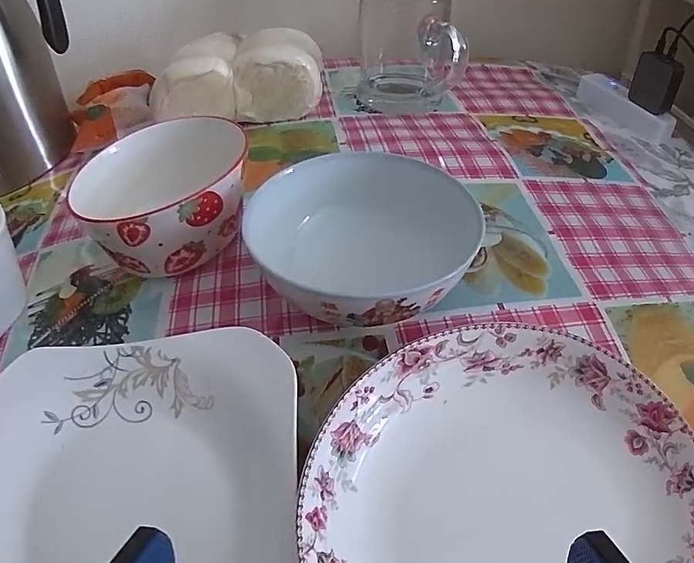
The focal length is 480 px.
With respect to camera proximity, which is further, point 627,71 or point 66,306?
point 627,71

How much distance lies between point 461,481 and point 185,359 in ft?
0.435

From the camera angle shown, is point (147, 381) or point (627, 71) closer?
point (147, 381)

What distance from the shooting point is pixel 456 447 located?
0.189 metres

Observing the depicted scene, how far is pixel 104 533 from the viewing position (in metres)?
0.163

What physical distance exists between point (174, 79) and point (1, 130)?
18.1cm

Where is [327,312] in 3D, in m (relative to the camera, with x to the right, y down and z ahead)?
(-0.008, 0.013, 0.201)

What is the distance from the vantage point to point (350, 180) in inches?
10.53

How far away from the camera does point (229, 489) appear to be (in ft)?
0.582

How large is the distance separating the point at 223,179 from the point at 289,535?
0.175 m

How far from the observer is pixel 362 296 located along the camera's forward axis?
0.606 feet

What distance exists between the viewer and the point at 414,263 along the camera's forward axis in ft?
0.766

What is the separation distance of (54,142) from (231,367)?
0.374 meters

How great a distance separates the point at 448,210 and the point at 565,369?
10.0 centimetres

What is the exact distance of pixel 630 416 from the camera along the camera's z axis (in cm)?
18.5

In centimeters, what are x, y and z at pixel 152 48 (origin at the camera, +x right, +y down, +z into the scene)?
(-24.1, -30.9, 51.5)

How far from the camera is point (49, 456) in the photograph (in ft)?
0.615

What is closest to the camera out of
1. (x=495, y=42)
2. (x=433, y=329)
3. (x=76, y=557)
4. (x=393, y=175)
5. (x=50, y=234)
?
(x=76, y=557)

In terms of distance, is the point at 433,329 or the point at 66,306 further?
the point at 66,306

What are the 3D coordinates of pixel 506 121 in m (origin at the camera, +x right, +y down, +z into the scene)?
(0.145, -0.157, 0.414)

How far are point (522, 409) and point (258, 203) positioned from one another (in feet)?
0.528

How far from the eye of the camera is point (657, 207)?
33.1cm

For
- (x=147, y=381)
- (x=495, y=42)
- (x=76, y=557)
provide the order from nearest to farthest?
(x=76, y=557)
(x=147, y=381)
(x=495, y=42)
